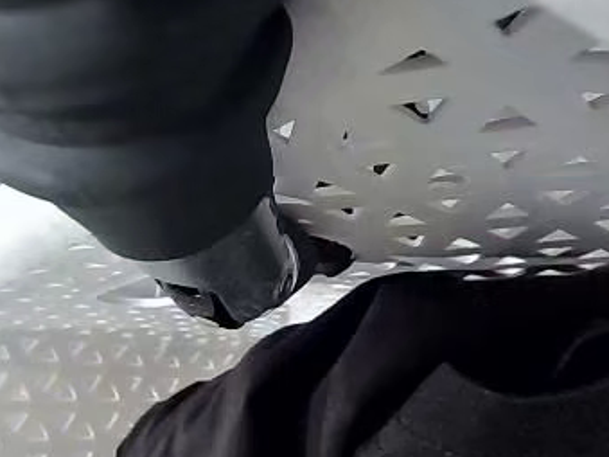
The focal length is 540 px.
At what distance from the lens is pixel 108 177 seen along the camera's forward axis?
0.219ft

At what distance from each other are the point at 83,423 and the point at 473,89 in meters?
0.21

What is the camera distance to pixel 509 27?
61 millimetres

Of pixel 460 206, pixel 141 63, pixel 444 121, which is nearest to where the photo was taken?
pixel 141 63

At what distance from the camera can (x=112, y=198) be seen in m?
0.07

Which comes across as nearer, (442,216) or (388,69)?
(388,69)

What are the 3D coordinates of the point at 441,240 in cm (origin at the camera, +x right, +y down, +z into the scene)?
(3.0, 0.2, 12.0)

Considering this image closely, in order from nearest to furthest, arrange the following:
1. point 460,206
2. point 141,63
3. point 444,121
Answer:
point 141,63 → point 444,121 → point 460,206

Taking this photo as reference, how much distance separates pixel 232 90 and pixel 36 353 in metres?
0.20

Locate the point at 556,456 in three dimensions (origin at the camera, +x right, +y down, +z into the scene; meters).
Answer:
(0.042, 0.038, 0.089)

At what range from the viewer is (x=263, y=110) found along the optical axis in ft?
0.23

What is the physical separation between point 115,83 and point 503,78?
0.05 m

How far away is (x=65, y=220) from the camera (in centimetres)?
13.7

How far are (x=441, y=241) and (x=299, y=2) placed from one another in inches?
2.80

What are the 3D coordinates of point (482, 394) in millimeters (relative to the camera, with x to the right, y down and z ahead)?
(31, 29, 93)

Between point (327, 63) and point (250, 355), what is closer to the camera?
point (327, 63)

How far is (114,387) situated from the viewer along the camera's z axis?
0.765 ft

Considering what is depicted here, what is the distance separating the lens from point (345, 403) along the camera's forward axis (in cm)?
10.2

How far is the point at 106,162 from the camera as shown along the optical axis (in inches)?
2.55

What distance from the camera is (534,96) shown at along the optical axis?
71 millimetres

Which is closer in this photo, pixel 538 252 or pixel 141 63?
pixel 141 63
